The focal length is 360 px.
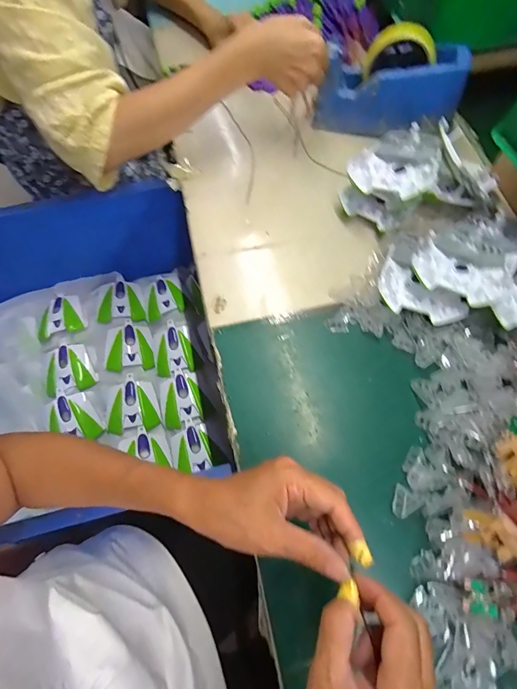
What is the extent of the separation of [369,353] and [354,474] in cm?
13.9

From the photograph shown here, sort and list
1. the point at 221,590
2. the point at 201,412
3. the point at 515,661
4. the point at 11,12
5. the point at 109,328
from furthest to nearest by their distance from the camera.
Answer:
the point at 109,328
the point at 201,412
the point at 221,590
the point at 11,12
the point at 515,661

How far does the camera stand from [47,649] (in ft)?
0.973

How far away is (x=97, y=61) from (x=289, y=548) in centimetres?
55.5

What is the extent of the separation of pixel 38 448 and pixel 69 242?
17.78 inches

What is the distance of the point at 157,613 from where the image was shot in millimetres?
390

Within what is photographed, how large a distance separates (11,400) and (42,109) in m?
0.491

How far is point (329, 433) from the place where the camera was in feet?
1.258

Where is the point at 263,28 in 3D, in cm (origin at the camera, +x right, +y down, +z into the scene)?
(0.6, -37.2, 42.0)

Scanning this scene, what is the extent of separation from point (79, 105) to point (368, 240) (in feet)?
1.269

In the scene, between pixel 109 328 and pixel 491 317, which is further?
pixel 109 328

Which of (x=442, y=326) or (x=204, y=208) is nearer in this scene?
(x=442, y=326)

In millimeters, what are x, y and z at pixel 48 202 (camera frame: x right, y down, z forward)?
(-340, -231, 579)

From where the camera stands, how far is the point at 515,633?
0.298 meters

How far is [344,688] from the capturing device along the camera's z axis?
0.205 meters

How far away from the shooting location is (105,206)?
1.997 ft

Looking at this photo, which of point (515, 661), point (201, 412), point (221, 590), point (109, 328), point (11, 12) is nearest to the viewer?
point (515, 661)

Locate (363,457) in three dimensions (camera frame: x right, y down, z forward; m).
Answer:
(0.109, 0.118, 0.370)

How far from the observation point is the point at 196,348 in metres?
0.686

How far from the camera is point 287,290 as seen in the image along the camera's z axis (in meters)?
0.453

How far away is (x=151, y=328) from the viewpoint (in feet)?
2.343

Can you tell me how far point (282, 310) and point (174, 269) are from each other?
1.328 feet

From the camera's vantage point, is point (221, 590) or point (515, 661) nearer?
point (515, 661)
